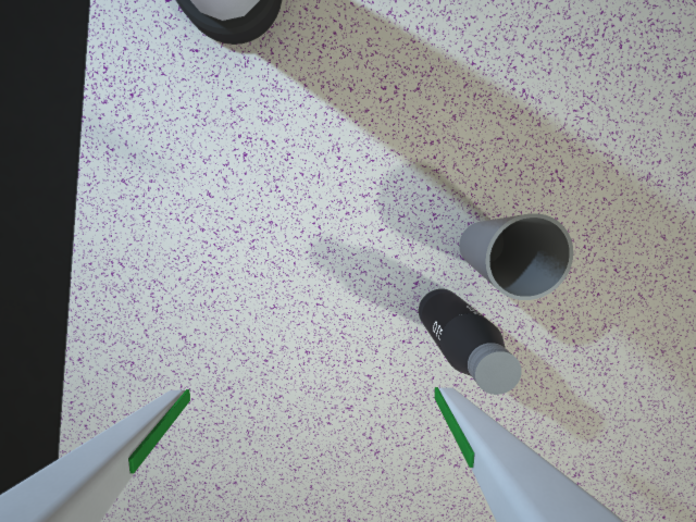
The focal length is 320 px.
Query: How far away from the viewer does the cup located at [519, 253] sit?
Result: 29.2 cm.
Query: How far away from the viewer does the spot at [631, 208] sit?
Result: 31.5 cm.
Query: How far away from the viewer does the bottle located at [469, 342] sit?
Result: 22.6 cm.
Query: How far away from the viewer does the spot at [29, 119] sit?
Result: 92.9 cm.
